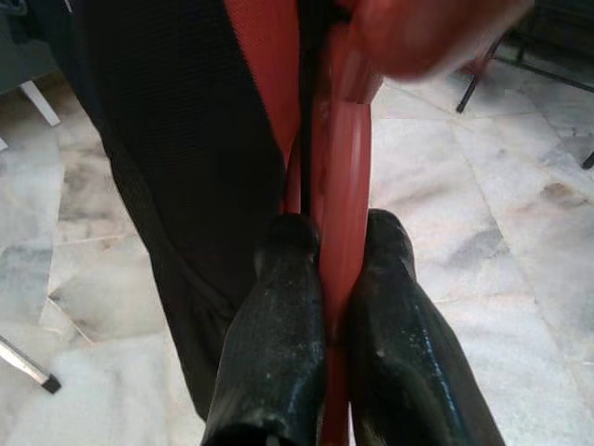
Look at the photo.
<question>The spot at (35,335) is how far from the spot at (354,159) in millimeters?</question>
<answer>1037 millimeters</answer>
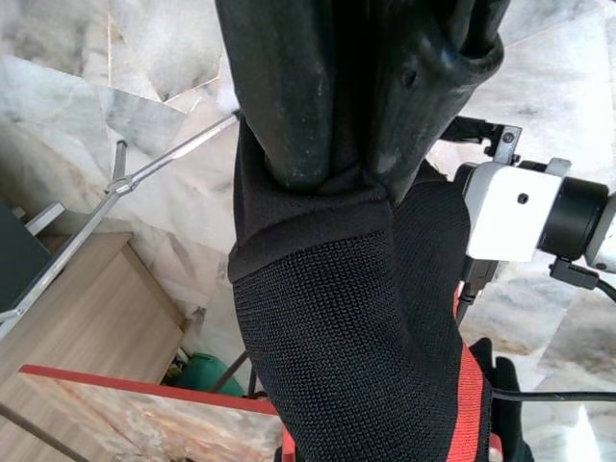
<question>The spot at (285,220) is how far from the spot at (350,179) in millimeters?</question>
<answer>16 millimeters</answer>
